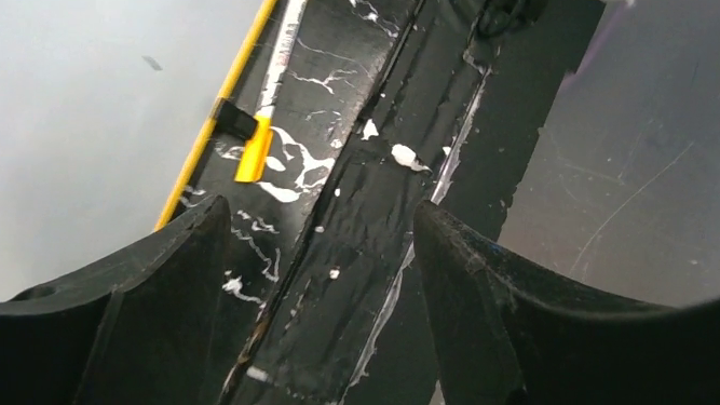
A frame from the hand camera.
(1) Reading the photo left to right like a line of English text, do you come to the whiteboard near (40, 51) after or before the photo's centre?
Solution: before
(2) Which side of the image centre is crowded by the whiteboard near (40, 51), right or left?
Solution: left
